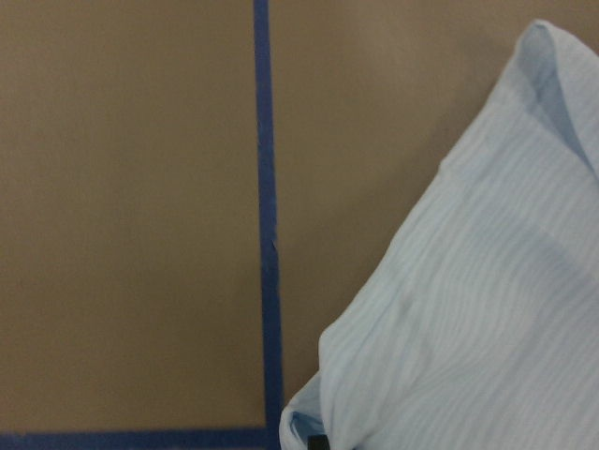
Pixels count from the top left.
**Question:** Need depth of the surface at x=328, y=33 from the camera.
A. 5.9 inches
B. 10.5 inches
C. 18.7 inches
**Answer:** B.

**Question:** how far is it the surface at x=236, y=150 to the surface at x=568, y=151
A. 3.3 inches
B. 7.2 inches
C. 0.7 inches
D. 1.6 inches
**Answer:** B.

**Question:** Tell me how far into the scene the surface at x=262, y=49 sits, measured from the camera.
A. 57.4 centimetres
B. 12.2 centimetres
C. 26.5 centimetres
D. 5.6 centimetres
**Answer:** C.

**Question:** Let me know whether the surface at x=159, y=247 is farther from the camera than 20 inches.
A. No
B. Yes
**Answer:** A.

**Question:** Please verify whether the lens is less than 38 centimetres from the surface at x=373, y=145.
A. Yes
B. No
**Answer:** A.

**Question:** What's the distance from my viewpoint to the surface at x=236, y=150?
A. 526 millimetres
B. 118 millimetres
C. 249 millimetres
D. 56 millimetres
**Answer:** C.

